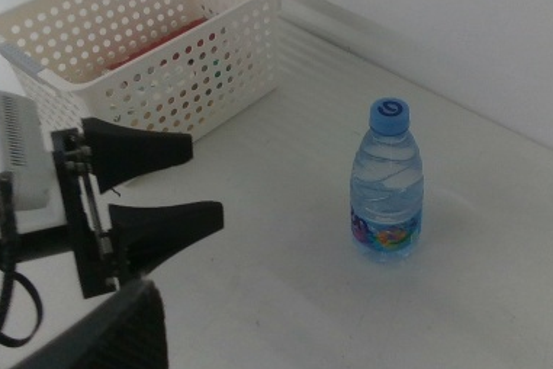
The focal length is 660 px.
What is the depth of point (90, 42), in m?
0.756
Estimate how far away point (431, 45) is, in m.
0.740
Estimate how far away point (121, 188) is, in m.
0.685
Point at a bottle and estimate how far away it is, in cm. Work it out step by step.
Location: (385, 185)
Edges: (351, 179), (423, 179)
Apparent size = 423 − 351 = 72 px
Actual size ≈ 5.9 cm
Distance = focal length × actual size ÷ apparent size = 660 × 5.9 ÷ 72 = 54.1 cm
